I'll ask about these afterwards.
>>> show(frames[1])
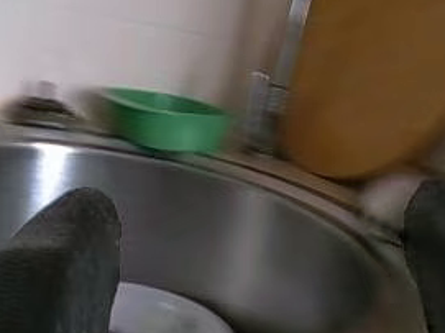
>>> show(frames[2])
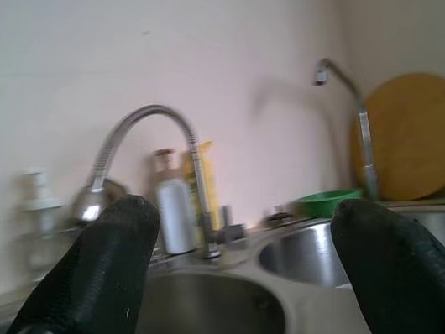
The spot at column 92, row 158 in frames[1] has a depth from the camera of 632 mm.
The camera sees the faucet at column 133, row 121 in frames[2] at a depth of 467 mm.
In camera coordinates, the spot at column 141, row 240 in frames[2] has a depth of 83 mm.
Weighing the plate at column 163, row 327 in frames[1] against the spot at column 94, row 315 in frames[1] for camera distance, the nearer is the spot at column 94, row 315 in frames[1].
